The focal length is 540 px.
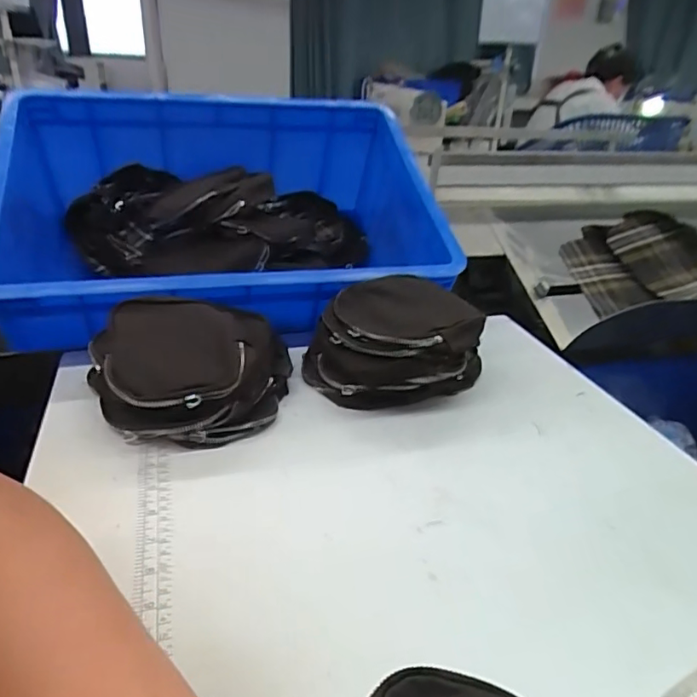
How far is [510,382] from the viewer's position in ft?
1.821

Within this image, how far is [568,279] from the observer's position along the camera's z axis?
3.177 ft

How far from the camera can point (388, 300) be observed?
53.2 cm

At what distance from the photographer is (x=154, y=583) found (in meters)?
0.326

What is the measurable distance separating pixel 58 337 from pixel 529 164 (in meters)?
0.967

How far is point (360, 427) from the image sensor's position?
47.1 centimetres

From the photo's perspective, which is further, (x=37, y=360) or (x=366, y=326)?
(x=37, y=360)

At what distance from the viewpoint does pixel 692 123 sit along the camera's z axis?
90.79 inches

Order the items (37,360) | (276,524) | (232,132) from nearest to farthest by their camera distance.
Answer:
(276,524) < (37,360) < (232,132)

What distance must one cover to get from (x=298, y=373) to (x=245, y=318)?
7.6 centimetres

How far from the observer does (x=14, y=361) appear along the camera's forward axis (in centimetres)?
55.5

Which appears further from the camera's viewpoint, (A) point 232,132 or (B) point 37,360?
(A) point 232,132

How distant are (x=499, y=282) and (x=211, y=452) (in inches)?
26.48

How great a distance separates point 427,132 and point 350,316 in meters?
1.248

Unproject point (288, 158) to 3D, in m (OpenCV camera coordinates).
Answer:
(-0.092, -0.292, 0.828)

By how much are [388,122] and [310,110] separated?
121mm

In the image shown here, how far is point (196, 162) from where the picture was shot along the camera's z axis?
0.779m

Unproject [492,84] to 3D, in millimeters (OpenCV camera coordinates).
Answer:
(585, -1069, 2189)

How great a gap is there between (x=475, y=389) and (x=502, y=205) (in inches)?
25.77

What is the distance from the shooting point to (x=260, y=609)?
36.2 cm

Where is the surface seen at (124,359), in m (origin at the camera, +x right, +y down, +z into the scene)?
(-0.181, 0.009, 0.438)

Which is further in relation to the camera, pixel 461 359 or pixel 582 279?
pixel 582 279

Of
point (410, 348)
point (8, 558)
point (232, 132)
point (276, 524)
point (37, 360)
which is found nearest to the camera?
point (8, 558)
